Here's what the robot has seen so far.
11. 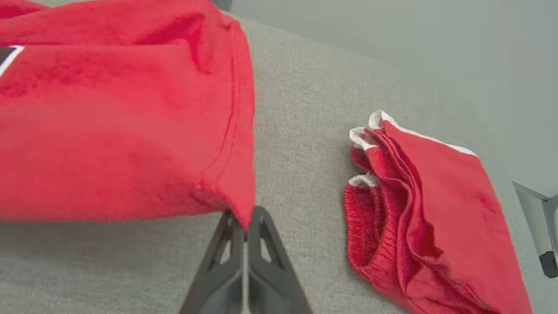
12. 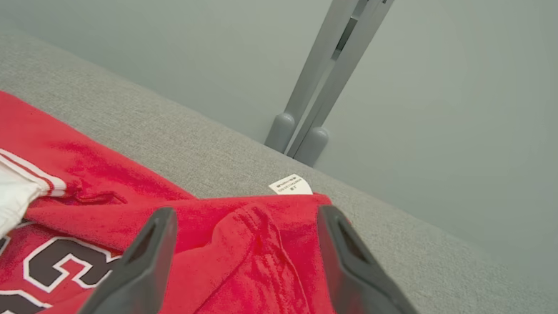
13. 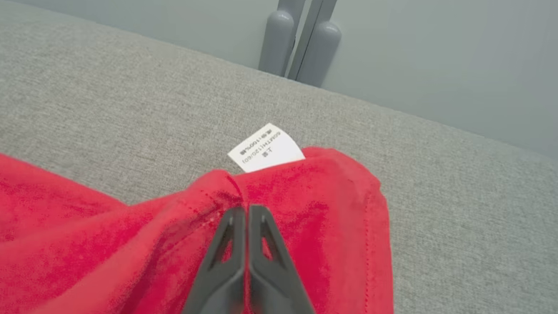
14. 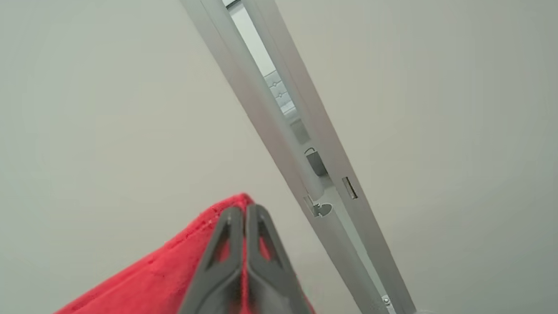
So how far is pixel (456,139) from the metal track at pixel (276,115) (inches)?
8.2in
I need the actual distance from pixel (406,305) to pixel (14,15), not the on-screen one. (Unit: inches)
26.6in
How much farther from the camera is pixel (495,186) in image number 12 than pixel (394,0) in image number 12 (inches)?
4.4in
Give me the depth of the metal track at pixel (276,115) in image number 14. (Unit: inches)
17.4in
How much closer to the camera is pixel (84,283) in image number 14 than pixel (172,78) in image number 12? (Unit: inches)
5.4in
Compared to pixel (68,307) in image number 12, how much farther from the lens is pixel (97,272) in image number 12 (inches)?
2.1in
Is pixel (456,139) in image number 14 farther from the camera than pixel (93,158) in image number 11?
yes
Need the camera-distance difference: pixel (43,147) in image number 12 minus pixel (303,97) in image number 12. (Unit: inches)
-16.8in
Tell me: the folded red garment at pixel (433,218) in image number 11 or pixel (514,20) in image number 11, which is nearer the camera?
the folded red garment at pixel (433,218) in image number 11
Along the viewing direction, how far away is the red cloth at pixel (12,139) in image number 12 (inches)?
9.0in
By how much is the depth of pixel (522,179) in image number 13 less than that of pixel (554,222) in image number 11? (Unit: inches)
27.4in
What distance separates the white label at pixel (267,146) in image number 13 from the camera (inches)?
6.2in
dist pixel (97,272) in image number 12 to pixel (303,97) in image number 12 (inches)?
20.4in
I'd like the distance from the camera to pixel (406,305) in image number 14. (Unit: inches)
21.1in
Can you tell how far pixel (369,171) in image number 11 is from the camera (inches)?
12.4in
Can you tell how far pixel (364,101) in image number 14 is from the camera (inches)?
16.8in
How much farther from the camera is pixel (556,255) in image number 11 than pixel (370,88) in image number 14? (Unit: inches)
19.9in
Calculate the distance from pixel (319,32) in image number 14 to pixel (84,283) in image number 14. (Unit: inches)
21.2in
